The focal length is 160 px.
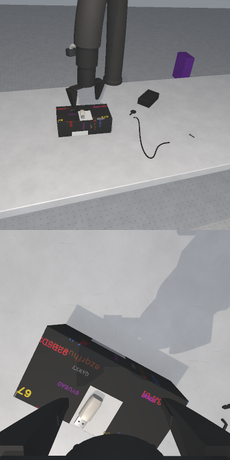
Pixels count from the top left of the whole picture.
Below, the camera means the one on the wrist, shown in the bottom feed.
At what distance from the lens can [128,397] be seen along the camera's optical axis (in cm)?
17.6

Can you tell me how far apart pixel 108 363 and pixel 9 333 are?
0.530ft

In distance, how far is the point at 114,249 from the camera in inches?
8.19

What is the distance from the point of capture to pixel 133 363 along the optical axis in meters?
0.21

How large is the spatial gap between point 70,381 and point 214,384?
214 millimetres

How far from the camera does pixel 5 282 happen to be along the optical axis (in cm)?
21.6

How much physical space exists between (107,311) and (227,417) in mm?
253

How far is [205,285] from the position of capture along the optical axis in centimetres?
21.5

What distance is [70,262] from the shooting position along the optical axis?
0.692 ft

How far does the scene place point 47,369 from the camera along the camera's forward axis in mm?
171

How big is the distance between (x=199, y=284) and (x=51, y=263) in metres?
0.20

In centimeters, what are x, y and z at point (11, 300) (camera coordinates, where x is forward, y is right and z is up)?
(22.0, -14.5, 6.2)

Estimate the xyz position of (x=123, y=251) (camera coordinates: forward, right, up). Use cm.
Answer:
(20.8, 1.1, 12.5)

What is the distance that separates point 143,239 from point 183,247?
5.5 centimetres

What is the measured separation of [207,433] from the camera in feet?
0.29

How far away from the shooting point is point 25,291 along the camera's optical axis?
0.713 feet

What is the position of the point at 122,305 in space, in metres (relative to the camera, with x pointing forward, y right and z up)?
(0.220, 0.011, 0.055)
